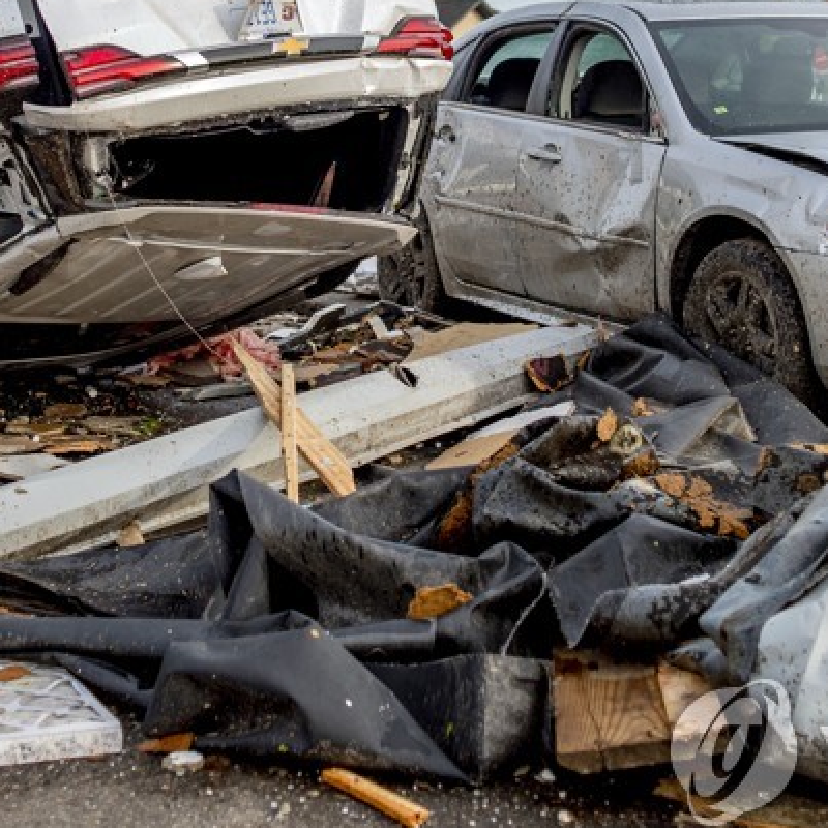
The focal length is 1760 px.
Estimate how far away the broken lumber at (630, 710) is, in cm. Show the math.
Opposite edges: (550, 688), (711, 688)
True size ~ 30.6 cm
Size in pixels = 711 - 550 = 161 px
Distance = focal length * true size / size in pixels = 1760 * 30.6 / 161 = 334.5 cm
